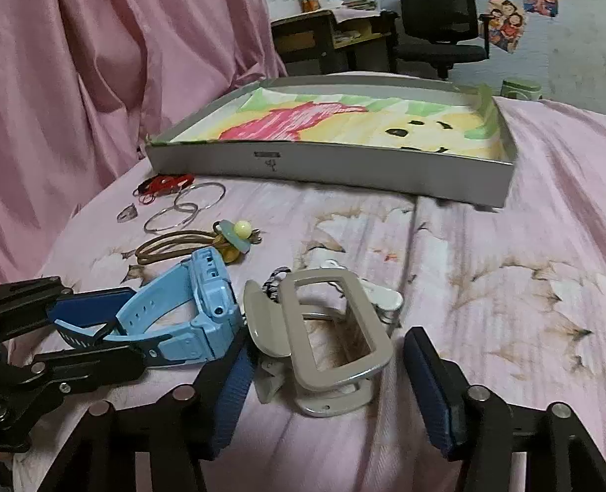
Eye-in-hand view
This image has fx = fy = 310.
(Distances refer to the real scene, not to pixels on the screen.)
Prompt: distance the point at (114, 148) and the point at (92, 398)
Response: about 50.4 cm

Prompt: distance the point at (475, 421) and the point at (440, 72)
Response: about 170.8 cm

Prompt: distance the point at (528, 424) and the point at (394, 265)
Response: about 10.9 cm

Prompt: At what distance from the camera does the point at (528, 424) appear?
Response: about 5.5 cm

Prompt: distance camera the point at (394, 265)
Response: about 15.6 cm

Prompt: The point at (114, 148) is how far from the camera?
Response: about 46.6 cm

